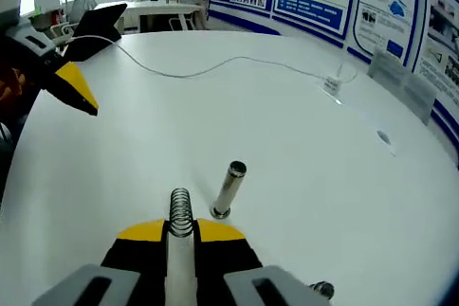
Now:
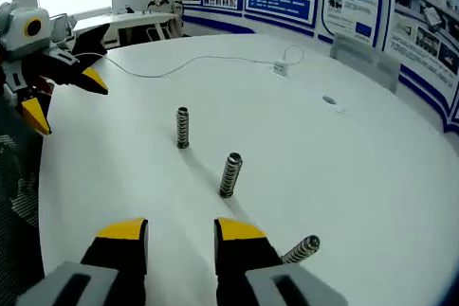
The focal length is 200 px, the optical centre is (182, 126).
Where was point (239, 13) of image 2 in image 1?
[267, 14]
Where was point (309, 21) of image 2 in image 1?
[340, 31]
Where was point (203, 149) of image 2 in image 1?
[249, 221]
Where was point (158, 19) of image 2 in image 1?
[183, 10]
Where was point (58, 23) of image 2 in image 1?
[76, 4]
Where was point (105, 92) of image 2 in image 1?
[91, 108]
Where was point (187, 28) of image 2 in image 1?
[211, 23]
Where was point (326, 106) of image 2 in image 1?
[382, 145]
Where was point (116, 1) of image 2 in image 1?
out of view
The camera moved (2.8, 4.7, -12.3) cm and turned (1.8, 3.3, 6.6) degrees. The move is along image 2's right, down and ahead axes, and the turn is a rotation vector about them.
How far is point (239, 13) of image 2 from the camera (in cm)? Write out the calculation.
Same point in image 1: (267, 14)
Lens distortion: too large to triangulate
Depth by eye: about 266.6 cm
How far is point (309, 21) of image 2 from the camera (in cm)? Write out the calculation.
Same point in image 1: (340, 31)
Lens distortion: too large to triangulate
Depth by eye: about 170.5 cm
